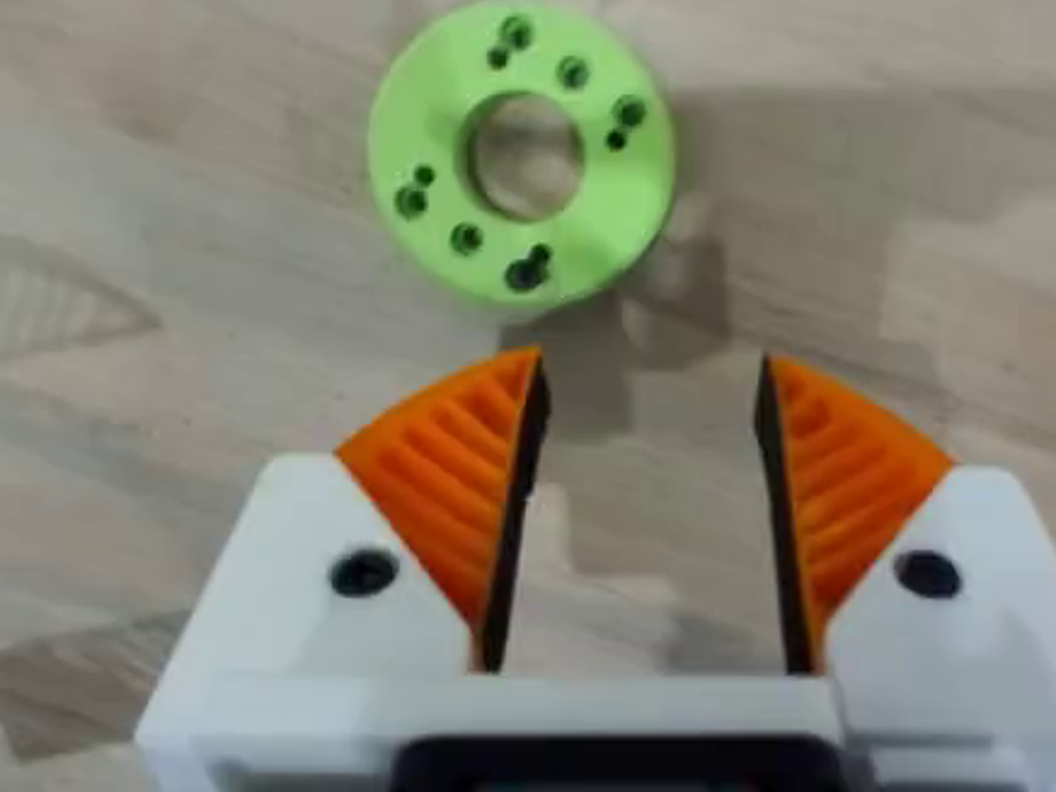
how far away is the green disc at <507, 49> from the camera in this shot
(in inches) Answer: 9.9
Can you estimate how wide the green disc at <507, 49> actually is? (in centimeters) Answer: 8.7
